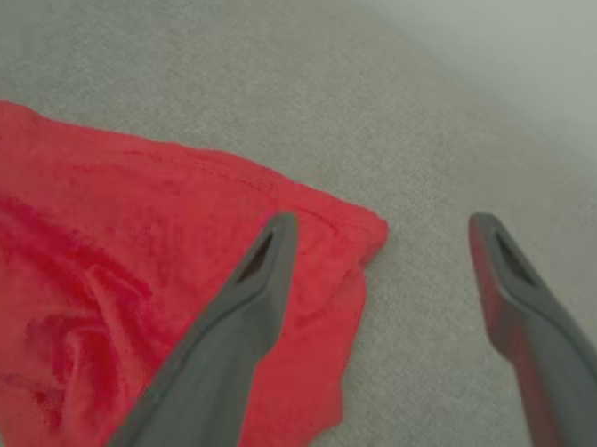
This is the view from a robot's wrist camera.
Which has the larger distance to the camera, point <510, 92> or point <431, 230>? Seen from the camera, of point <510, 92> and point <431, 230> the further one is point <510, 92>.
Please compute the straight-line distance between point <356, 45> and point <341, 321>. The direct distance between point <356, 45> and point <341, 321> works out to 26.6 centimetres.
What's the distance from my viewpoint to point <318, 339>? Point <318, 339> appears at a camera distance of 24.9 centimetres.
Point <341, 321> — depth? Looking through the camera, point <341, 321> is about 25.2 centimetres away.
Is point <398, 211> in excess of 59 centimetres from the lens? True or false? False.
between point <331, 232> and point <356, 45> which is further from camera Of point <331, 232> and point <356, 45>, the one with the larger depth is point <356, 45>.
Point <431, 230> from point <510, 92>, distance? The Euclidean distance from point <431, 230> to point <510, 92> measures 36.1 centimetres.
